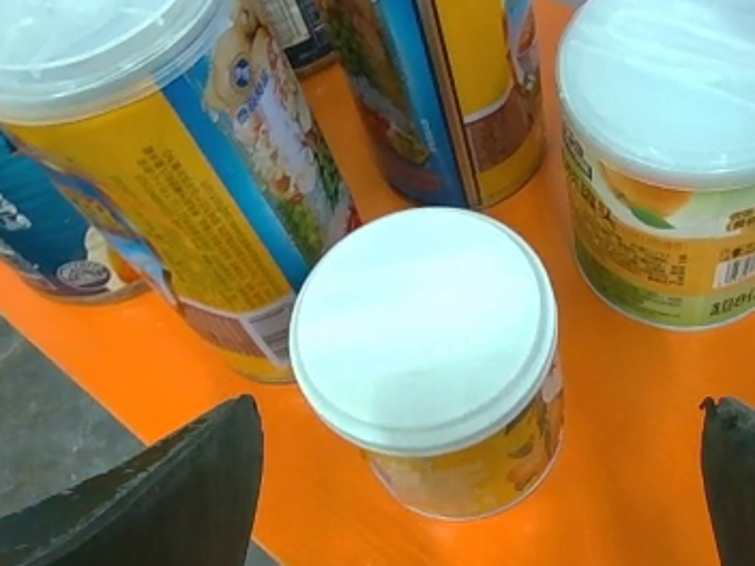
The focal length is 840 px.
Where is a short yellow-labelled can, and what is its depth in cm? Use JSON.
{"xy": [425, 318], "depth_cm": 20.2}
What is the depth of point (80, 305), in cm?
30.8
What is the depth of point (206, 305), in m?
0.24
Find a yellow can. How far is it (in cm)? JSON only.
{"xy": [95, 16], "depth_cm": 16.4}
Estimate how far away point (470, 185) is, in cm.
29.0
